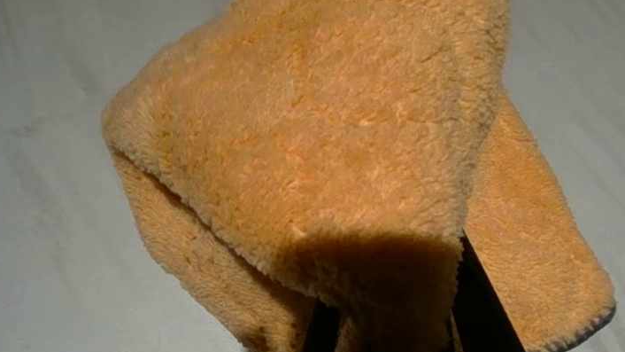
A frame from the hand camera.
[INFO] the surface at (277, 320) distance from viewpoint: 14.1 cm
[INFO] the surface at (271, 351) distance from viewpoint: 14.6 cm
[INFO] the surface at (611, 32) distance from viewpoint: 21.9 cm
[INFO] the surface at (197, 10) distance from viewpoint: 22.7 cm
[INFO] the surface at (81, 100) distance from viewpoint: 21.5 cm
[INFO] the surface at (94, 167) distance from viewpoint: 20.5 cm
